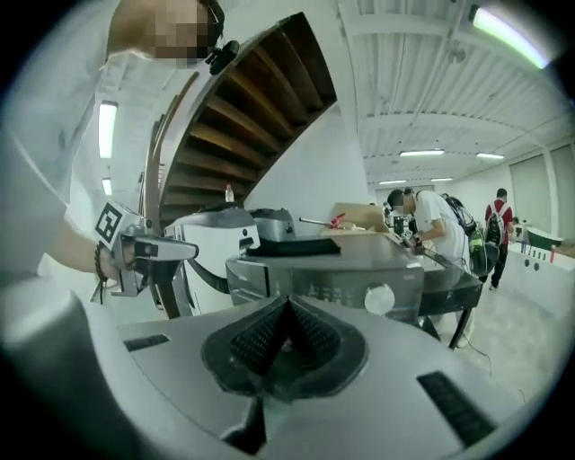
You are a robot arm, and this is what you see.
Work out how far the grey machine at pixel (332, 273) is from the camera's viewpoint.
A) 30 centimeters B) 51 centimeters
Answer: A
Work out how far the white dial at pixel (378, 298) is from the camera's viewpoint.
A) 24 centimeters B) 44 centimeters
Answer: A
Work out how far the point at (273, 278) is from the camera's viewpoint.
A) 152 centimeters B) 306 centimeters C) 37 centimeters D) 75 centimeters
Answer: C
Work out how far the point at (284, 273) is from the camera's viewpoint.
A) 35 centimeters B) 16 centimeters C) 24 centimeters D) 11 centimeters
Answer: A
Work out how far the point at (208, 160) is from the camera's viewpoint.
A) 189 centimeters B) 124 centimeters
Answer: B
